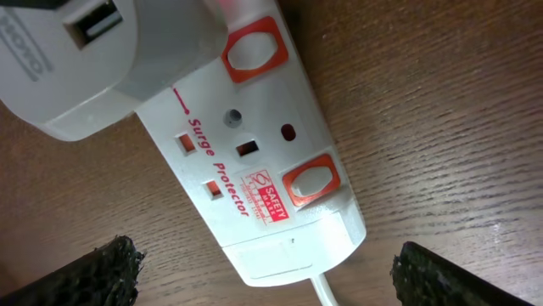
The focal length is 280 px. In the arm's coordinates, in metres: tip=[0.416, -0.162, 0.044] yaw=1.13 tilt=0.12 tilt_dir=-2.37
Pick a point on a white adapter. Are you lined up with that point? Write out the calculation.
White adapter: at (101, 59)
Where the gripper would land: (275, 214)
Offset right in the image ≈ -0.039 m
Offset up in the image ≈ 0.064 m
Image right, in the arm's axes = (cos(yaw), sin(yaw)) = (cos(1.13), sin(1.13)) = (0.427, 0.904)
Image up, in the arm's axes = (-sin(yaw), cos(yaw)) = (-0.904, 0.427)
Move = offset right × image right + offset up × image up = -0.039 × (0.427, 0.904) + 0.064 × (-0.904, 0.427) = (-0.075, -0.008) m
New position = tip + move = (0.416, -0.162) + (-0.075, -0.008) = (0.341, -0.170) m
Distance to move = √((-0.075)² + (-0.008)²) = 0.075 m
Lined up (within 0.02 m)? 0.075 ≥ 0.02, so no
